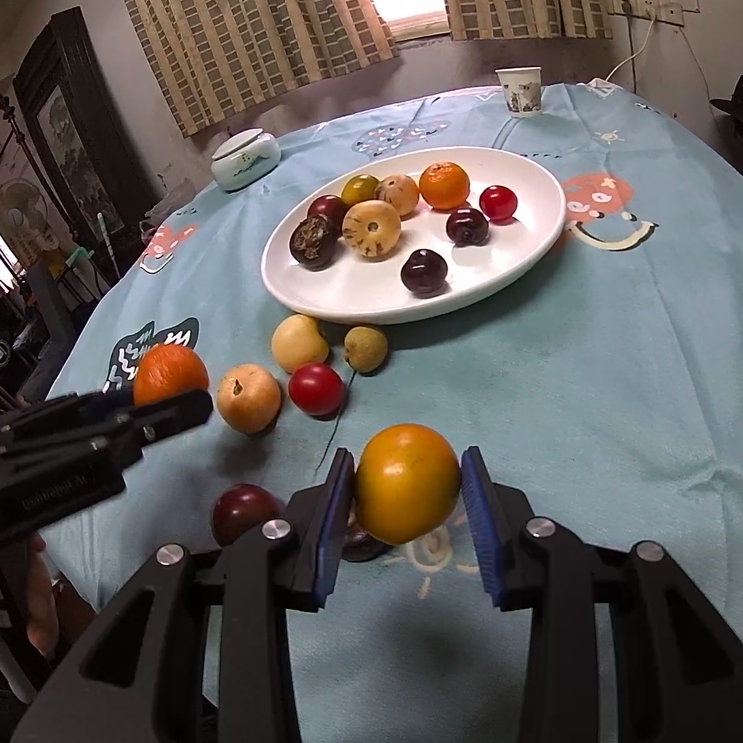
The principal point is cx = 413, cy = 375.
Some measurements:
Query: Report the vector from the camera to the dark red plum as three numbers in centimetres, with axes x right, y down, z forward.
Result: (-8.1, 7.1, 15.9)
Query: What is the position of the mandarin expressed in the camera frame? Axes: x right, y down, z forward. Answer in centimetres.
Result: (-11.3, 0.4, 14.8)
